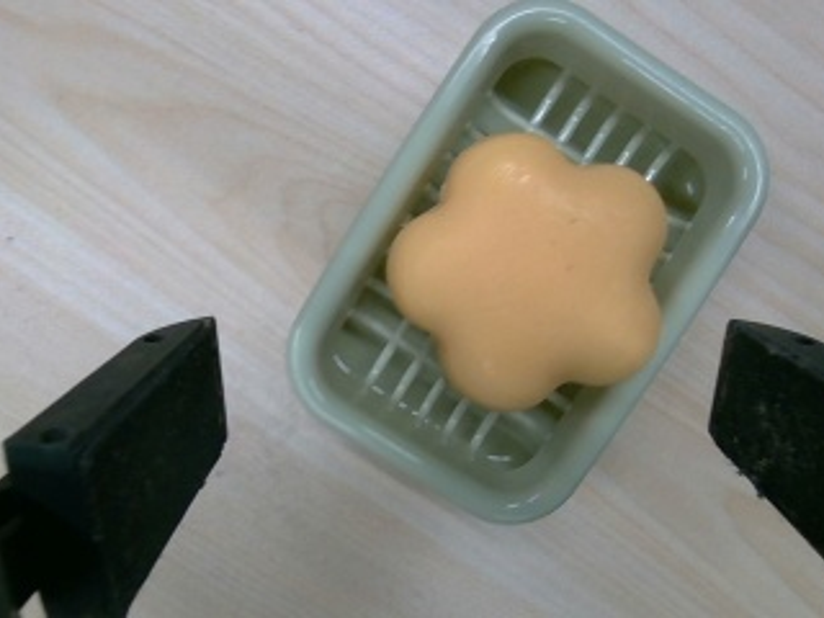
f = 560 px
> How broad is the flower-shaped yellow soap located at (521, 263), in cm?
About 5.8 centimeters
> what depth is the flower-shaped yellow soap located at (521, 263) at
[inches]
About 4.8 inches
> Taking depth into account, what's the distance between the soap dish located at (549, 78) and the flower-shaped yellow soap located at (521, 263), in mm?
About 64 millimeters
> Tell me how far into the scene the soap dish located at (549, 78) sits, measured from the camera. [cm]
About 15.4 centimeters
